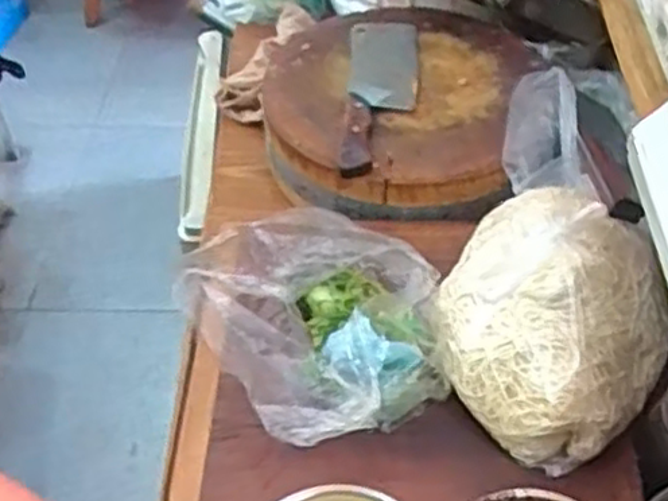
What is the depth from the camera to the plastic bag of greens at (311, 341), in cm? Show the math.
Edge pixels: (174, 293), (436, 293)
True size parallel to the image plane ≈ 19.9 cm
Size in the image = 436 - 174 = 262 px
Focal length ≈ 910 px
Distance = focal length · true size / size in the image = 910 · 19.9 / 262 = 69.1 cm
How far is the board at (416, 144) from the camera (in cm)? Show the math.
Edge pixels: (270, 64), (541, 64)
True size parallel to the image plane ≈ 28.8 cm
Size in the image = 541 - 270 = 271 px
Distance = focal length · true size / size in the image = 910 · 28.8 / 271 = 96.7 cm
